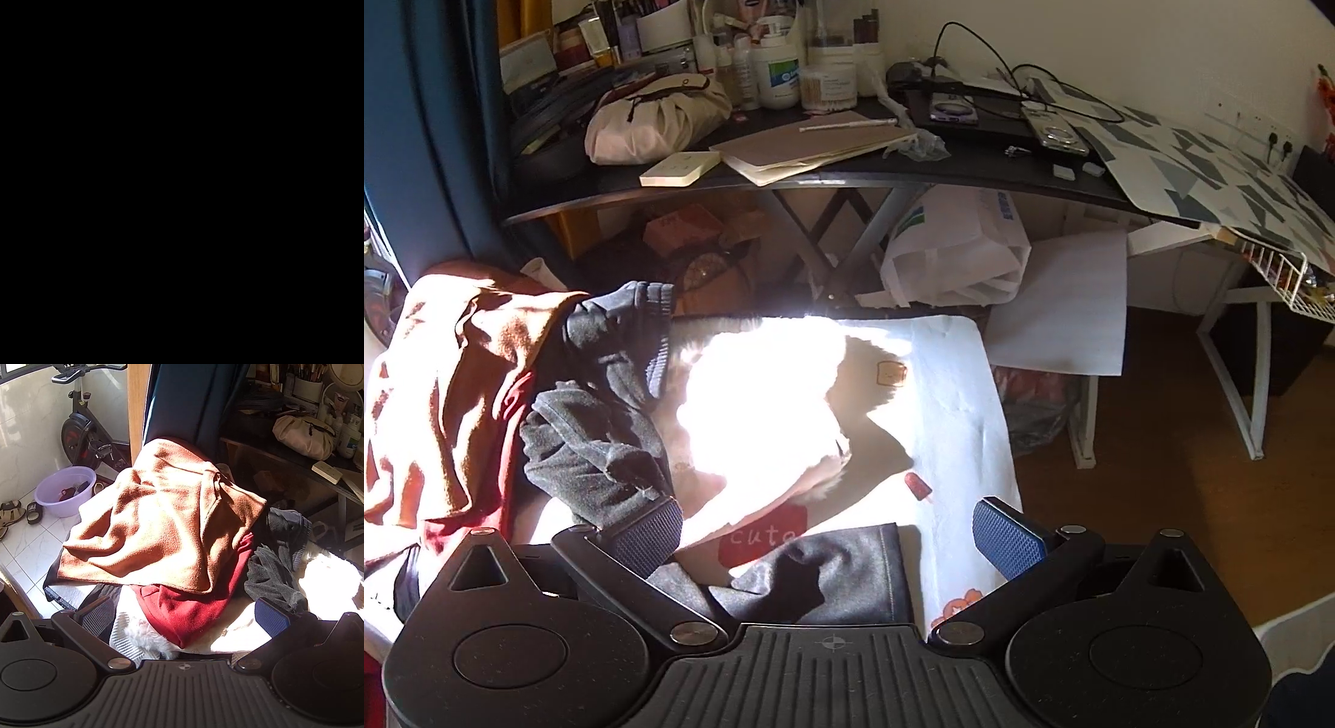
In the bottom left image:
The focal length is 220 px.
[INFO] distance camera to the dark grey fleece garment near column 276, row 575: 43.3 cm
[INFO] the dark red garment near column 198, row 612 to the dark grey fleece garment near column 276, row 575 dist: 18.1 cm
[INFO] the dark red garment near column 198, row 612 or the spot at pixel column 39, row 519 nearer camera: The dark red garment near column 198, row 612
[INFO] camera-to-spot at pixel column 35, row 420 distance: 124.8 cm
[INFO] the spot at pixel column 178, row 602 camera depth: 39.6 cm
